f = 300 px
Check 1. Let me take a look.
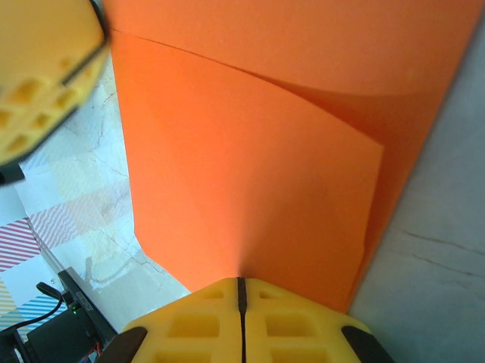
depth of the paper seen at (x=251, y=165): 2.8 in
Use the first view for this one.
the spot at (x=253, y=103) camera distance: 2.5 in
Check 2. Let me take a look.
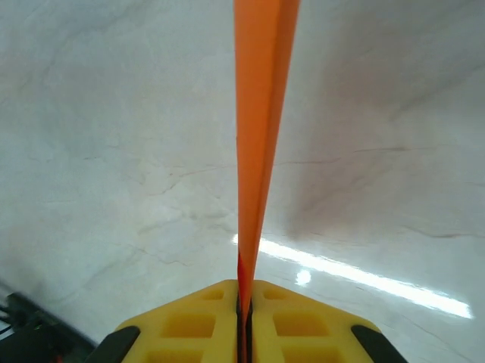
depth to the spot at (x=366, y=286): 7.4 in
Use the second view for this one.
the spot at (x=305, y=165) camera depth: 7.6 in
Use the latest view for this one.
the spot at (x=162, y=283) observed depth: 11.2 in
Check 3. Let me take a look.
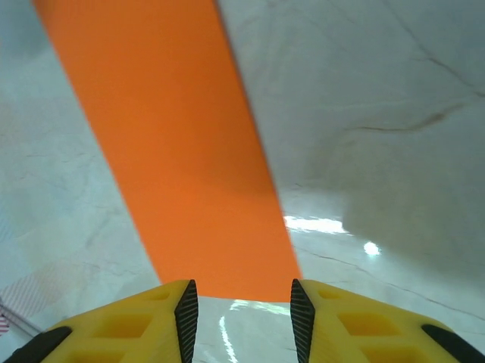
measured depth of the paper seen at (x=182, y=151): 5.4 in
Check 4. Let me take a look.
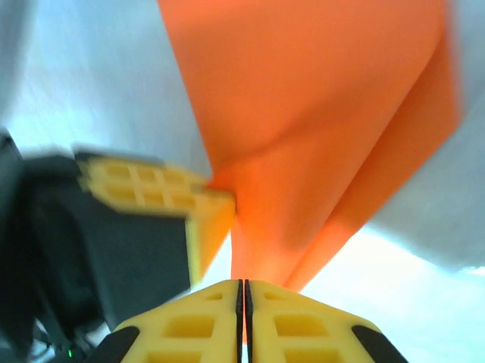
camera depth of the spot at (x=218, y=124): 5.4 in
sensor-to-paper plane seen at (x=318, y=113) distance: 4.2 in
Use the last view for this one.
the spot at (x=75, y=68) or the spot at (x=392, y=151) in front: the spot at (x=392, y=151)
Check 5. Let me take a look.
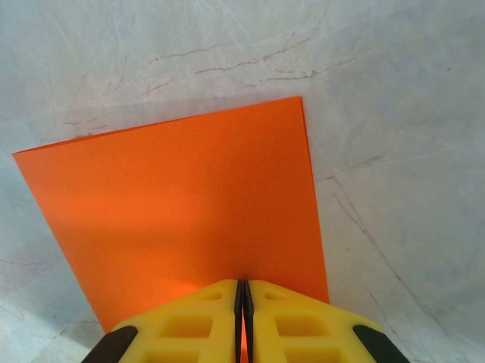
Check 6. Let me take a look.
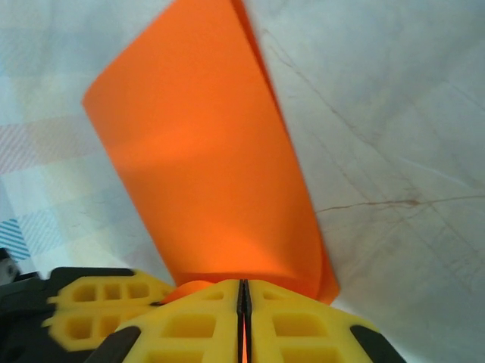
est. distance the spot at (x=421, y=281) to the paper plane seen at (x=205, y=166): 3.1 in
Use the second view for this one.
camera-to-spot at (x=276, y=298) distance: 2.9 in
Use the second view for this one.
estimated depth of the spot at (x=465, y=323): 6.5 in
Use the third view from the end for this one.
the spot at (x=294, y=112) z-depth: 4.4 in
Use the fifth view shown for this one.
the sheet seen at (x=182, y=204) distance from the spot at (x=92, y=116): 1.6 in
